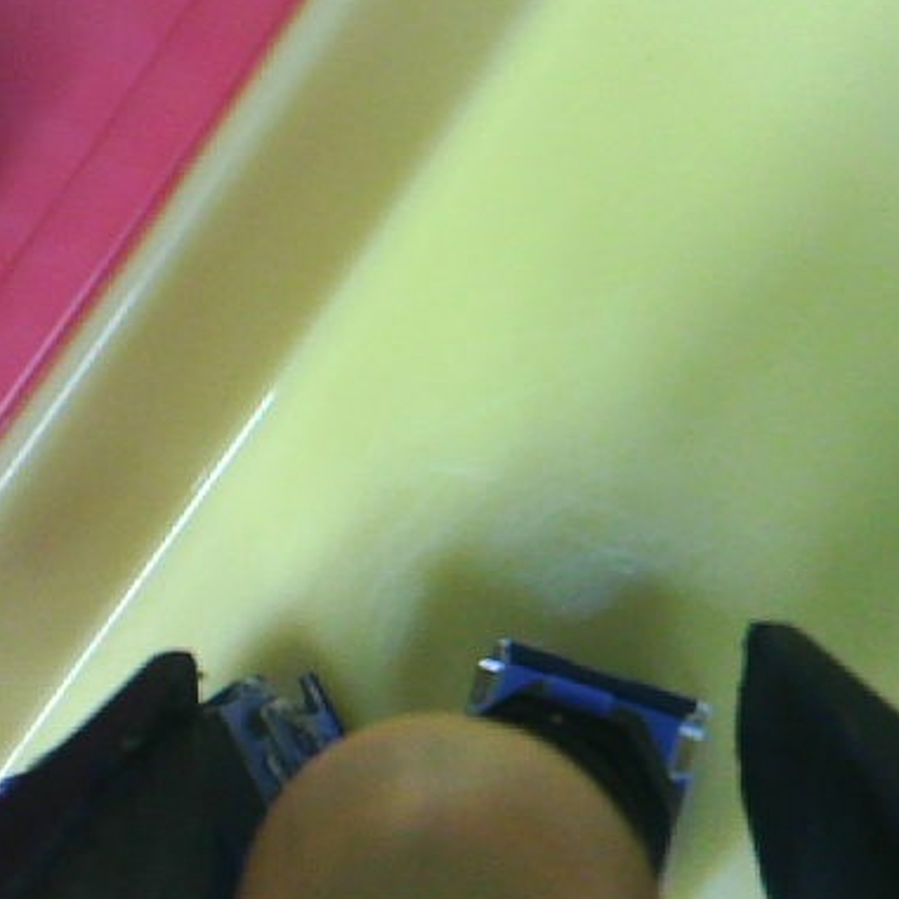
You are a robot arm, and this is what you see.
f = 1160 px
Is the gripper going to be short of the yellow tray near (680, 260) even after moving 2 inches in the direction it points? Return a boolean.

True

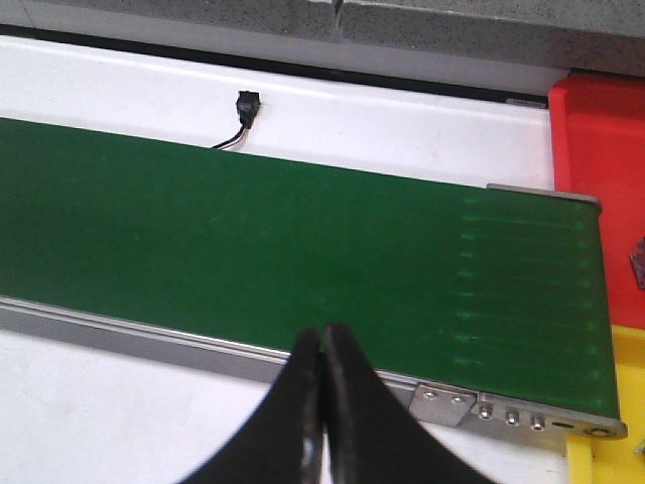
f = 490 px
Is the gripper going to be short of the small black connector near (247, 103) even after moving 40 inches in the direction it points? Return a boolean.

False

